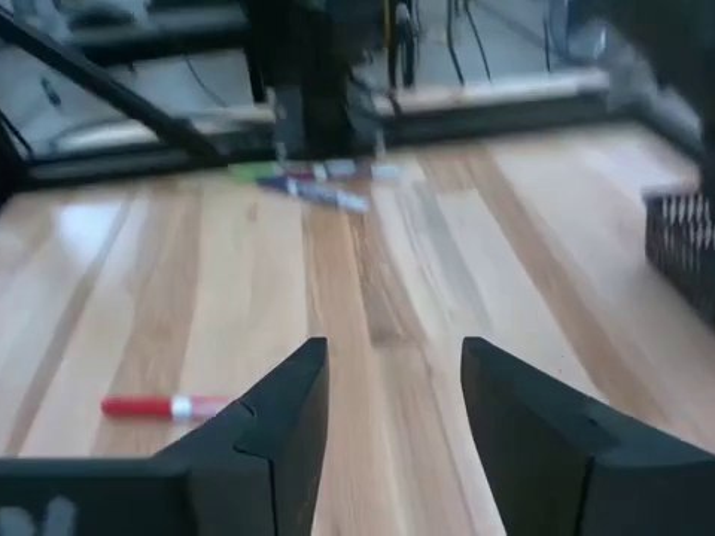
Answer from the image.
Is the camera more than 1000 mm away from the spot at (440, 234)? No.
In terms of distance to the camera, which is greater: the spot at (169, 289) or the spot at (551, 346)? The spot at (169, 289).
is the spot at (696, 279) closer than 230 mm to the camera No.
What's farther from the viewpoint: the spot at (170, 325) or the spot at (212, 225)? The spot at (212, 225).
